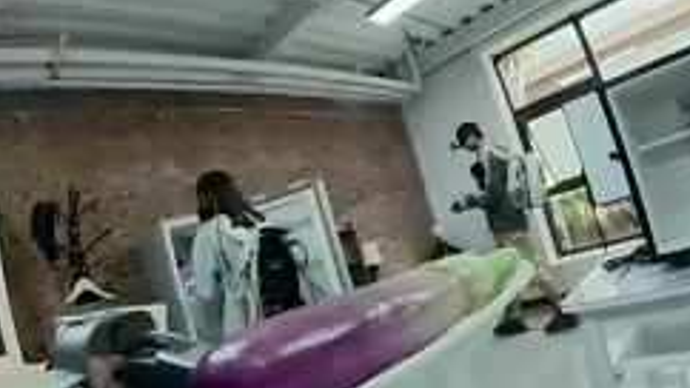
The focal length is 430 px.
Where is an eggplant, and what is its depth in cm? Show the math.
Position in the image: (317, 352)
Opposite edges: (341, 296), (369, 377)
Size in the image = √((369 - 341)² + (377 - 296)²) = 86 px
True size ≈ 3.7 cm
Distance = focal length · true size / size in the image = 430 · 3.7 / 86 = 18.5 cm
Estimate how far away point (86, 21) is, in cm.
224.2
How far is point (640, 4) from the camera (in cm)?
345.1
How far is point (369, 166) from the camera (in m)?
4.193
